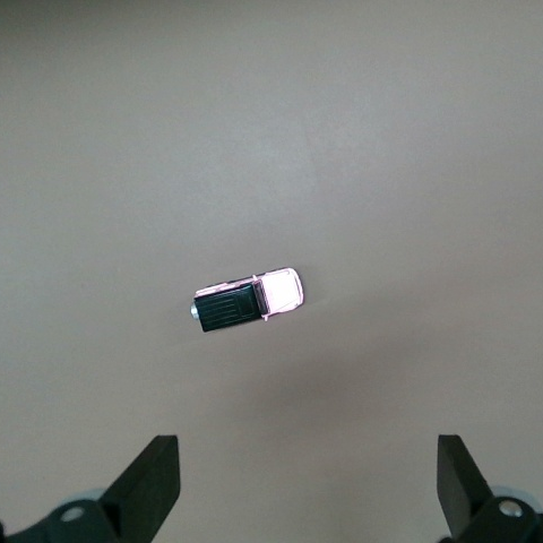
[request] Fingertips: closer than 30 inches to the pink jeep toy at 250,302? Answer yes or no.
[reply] yes
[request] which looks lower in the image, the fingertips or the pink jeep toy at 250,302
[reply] the fingertips
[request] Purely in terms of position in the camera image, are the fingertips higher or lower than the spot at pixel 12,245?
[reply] lower
